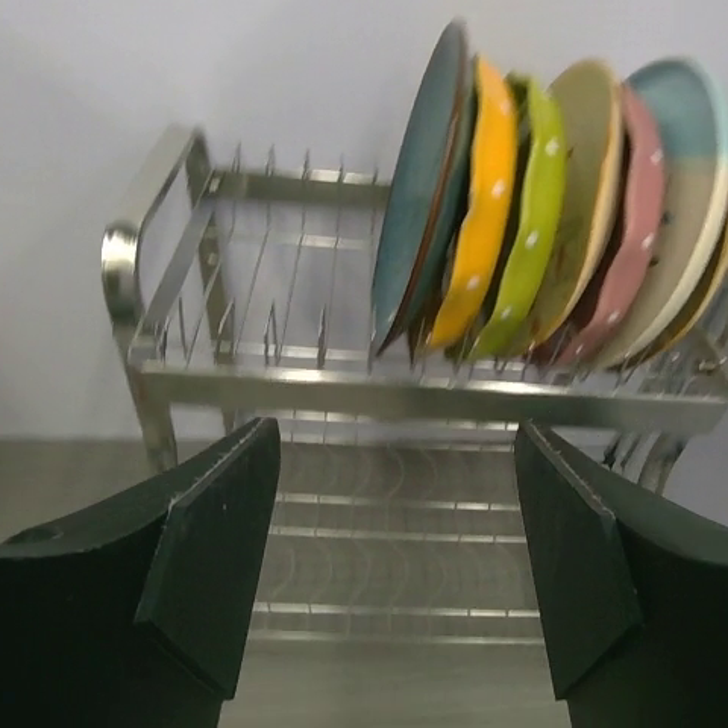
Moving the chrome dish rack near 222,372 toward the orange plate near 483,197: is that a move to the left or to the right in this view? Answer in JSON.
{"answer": "right"}

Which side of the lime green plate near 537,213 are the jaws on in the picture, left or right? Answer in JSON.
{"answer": "left"}

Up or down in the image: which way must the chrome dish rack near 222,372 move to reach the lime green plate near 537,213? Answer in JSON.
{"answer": "up"}

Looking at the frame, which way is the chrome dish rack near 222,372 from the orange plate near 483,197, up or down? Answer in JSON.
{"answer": "down"}

